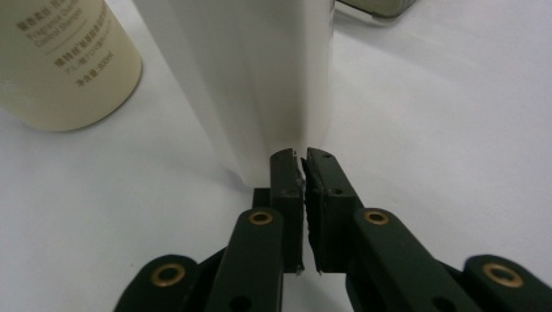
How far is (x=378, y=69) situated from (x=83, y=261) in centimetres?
17.6

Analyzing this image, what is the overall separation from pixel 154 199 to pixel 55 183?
0.058 m

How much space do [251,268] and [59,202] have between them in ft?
0.450

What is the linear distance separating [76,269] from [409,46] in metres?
0.206

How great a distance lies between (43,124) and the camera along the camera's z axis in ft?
0.501

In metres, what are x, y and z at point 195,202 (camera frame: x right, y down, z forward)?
(-0.037, 0.022, 0.133)

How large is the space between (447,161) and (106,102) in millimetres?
178

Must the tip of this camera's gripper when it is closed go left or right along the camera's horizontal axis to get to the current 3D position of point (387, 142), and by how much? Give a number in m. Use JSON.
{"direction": "right", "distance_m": 0.045}

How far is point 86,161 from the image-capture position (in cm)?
15.2

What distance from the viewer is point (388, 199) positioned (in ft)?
0.405

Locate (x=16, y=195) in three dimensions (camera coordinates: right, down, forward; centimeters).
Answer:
(-13.5, 2.1, 14.7)

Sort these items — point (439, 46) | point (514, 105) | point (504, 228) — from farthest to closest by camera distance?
point (439, 46), point (514, 105), point (504, 228)

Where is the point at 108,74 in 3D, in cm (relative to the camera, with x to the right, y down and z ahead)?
(-8.9, -4.3, 15.0)

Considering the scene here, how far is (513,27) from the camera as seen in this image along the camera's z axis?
162mm

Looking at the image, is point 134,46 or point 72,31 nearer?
point 72,31

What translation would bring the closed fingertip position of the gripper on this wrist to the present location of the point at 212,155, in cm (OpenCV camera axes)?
(-4.1, -0.7, 3.2)

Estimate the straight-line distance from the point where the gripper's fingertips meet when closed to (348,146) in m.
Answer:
0.039

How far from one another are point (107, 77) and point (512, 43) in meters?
0.223

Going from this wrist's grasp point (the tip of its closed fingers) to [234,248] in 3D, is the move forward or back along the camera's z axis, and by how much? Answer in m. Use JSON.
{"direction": "back", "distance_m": 0.054}

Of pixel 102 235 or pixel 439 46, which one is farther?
pixel 439 46

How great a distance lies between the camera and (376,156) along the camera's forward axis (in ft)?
0.438

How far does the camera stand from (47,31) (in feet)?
0.391

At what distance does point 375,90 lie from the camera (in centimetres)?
15.2

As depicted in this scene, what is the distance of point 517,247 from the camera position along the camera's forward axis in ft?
0.358

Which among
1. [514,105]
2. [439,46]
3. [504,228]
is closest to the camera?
[504,228]

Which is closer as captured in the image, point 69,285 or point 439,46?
point 69,285

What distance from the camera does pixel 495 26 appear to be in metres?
0.164
